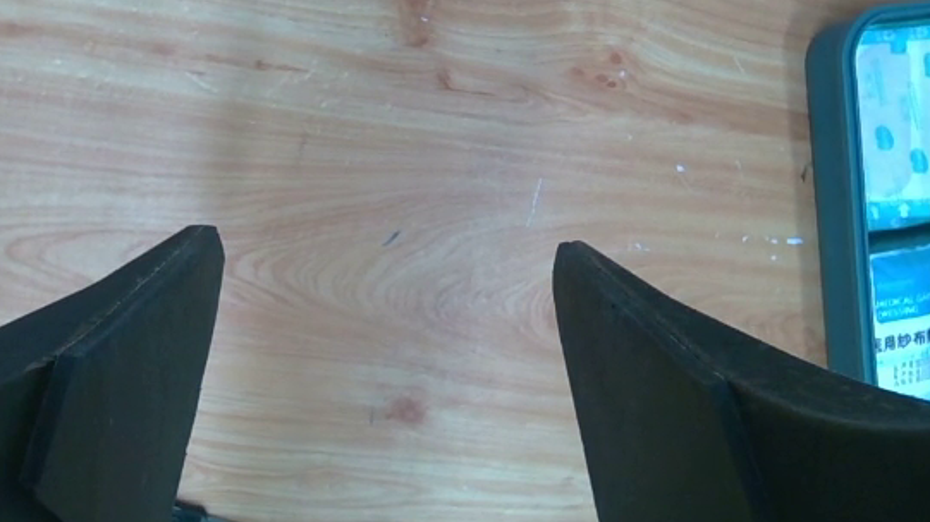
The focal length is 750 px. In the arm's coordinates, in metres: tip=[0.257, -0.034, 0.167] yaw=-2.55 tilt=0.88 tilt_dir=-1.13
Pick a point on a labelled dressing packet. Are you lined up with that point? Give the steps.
Labelled dressing packet: at (918, 354)
Spot straight below the gripper: (317, 197)
Gap right in the picture ≈ 0.287 m
Gap up in the picture ≈ -0.073 m
Picture right, in the arm's axes = (cos(yaw), sin(yaw)) = (cos(-2.55), sin(-2.55)) = (-0.830, -0.558)
Picture up, in the arm's axes = (-sin(yaw), cos(yaw)) = (0.558, -0.830)
Move = gap right × picture right + gap up × picture up = 0.287 × (-0.830, -0.558) + (-0.073) × (0.558, -0.830) = (-0.279, -0.100) m
New position = tip + move = (0.257, -0.034) + (-0.279, -0.100) = (-0.022, -0.134) m
Distance to move = √((-0.279)² + (-0.100)²) = 0.296 m
Lined up (within 0.02 m)? 0.296 ≥ 0.02, so no
